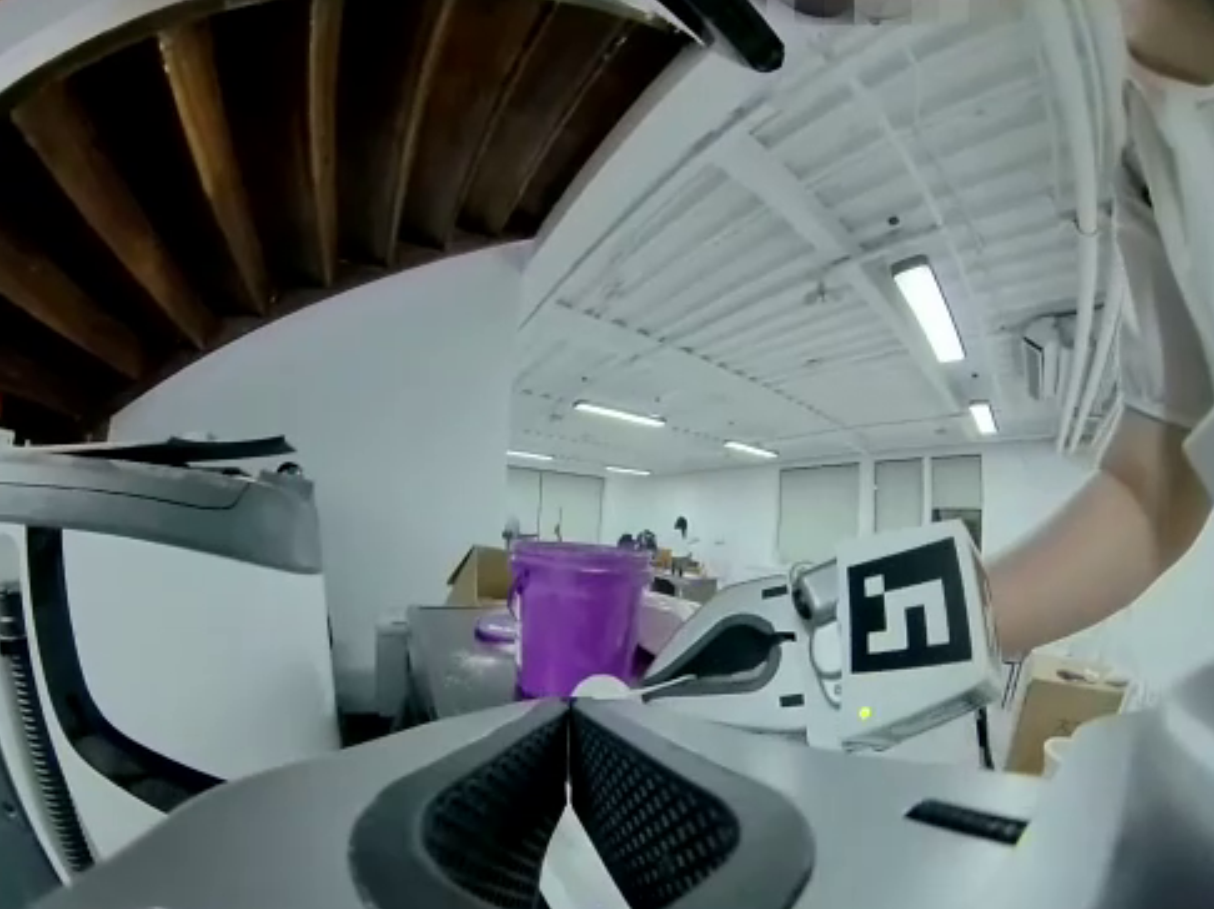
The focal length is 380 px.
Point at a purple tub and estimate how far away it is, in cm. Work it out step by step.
Position in the image: (575, 613)
Endpoints: (518, 618), (638, 618)
Span in the image = 638 - 518 = 120 px
Real span ≈ 12.9 cm
Depth = focal length · real span / span in the image = 380 · 12.9 / 120 = 40.9 cm
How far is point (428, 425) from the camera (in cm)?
169.9
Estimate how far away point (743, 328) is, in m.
2.66
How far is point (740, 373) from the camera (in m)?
3.42
